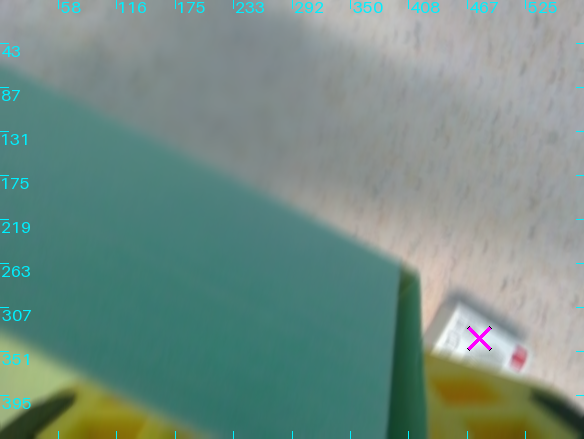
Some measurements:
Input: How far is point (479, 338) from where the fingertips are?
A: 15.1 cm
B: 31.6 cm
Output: A
